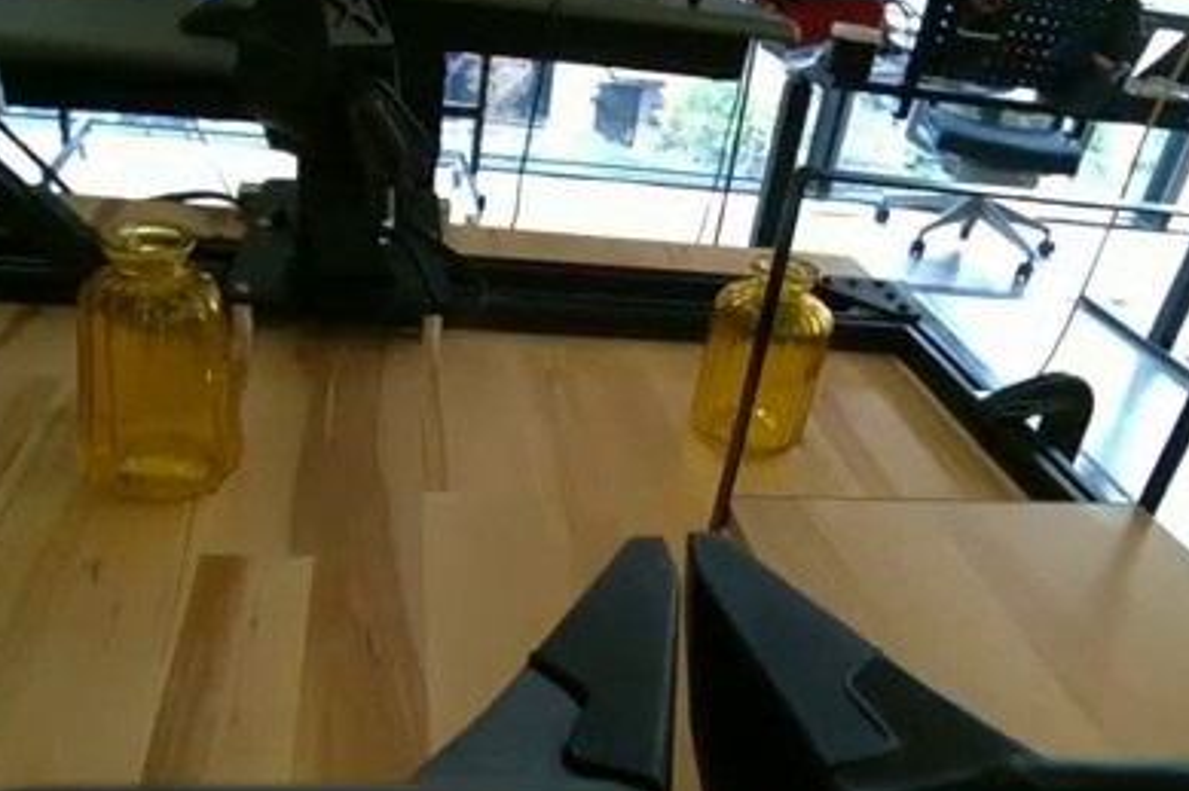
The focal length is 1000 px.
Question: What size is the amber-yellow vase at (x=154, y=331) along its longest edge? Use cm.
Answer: 11 cm

